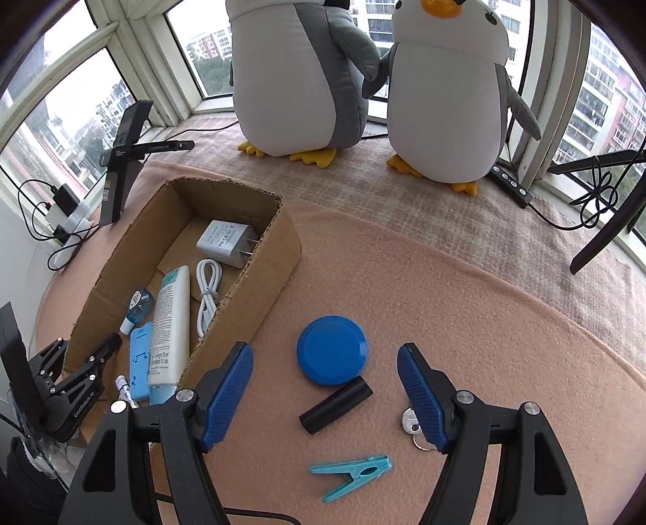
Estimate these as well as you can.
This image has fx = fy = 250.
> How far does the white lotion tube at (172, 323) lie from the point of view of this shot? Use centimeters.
17 cm
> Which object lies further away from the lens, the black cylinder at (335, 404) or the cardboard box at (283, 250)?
the cardboard box
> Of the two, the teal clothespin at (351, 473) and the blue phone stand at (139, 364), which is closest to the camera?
the teal clothespin
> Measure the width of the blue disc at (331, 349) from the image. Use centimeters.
5 cm
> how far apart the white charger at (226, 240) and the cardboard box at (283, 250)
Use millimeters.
61 mm
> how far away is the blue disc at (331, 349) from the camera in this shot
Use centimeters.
17 cm
